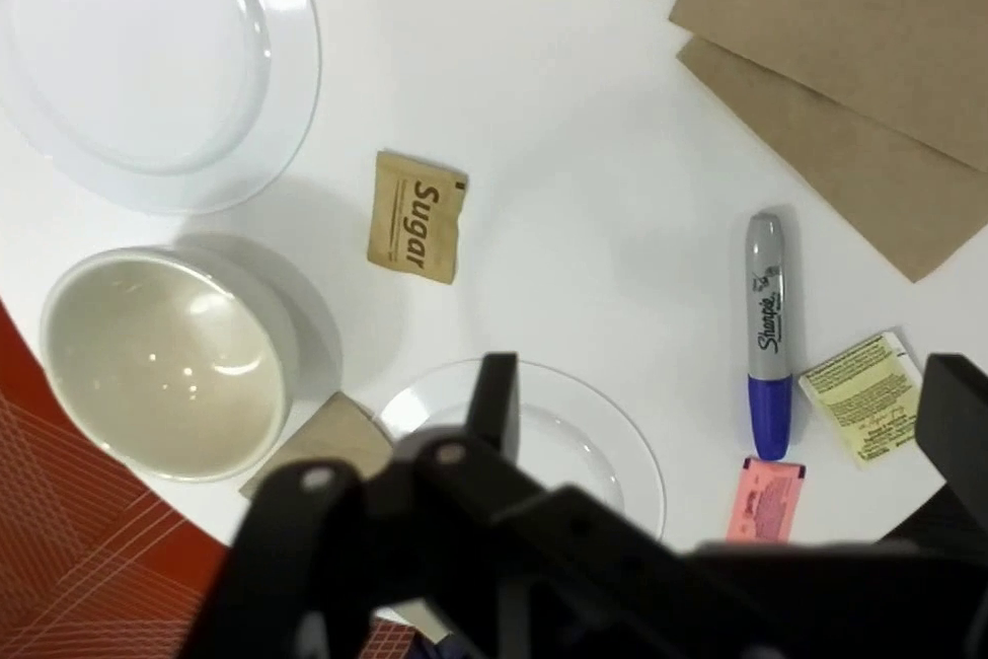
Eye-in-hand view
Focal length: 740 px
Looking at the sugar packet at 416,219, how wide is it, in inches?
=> around 1.8 inches
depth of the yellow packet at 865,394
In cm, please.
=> around 40.1 centimeters
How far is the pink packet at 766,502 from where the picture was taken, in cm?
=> around 43.5 centimeters
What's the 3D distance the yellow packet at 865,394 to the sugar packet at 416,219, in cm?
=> around 25.7 centimeters
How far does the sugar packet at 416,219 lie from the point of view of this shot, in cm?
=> around 38.9 centimeters
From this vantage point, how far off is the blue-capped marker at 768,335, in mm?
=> around 384 millimeters
